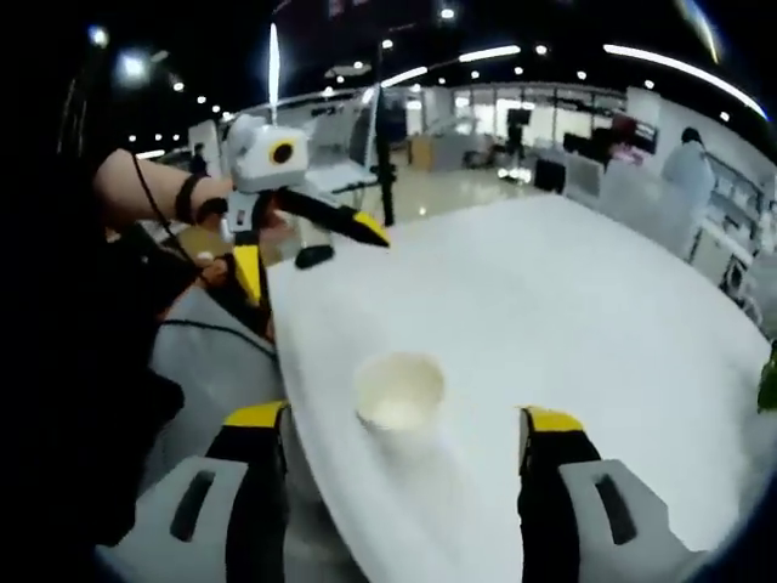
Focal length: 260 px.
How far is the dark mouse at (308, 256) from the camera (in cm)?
60.9
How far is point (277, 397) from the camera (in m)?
0.304
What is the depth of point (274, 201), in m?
0.251
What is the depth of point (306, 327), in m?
0.404
